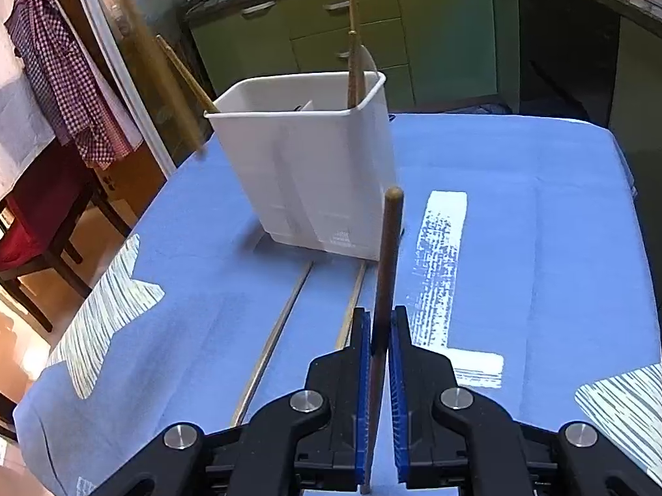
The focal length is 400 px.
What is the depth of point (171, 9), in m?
1.328
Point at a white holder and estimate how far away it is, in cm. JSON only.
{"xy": [311, 175], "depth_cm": 30.6}
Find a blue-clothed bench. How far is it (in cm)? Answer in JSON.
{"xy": [539, 220], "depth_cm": 36.5}
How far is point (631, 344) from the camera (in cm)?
25.6
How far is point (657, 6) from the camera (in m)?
0.587
